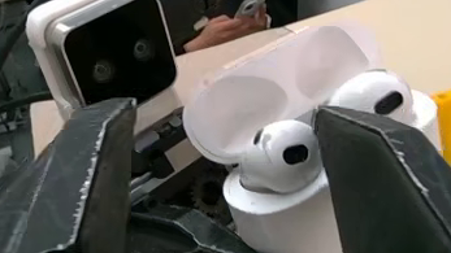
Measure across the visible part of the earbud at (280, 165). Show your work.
True span ≈ 1.5 cm
Edge pixels: (280, 122), (280, 192)
Apparent span = 192 − 122 = 70 px
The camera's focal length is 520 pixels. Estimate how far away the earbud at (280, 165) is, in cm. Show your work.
Distance from the camera = focal length × true span ÷ apparent span = 520 × 1.5 ÷ 70 = 11.1 cm
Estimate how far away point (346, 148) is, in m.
0.085
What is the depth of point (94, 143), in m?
0.072
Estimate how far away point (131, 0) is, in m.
0.181
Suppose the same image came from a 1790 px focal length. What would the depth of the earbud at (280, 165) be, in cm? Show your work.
Distance from the camera = focal length × true span ÷ apparent span = 1790 × 1.5 ÷ 70 = 38.4 cm
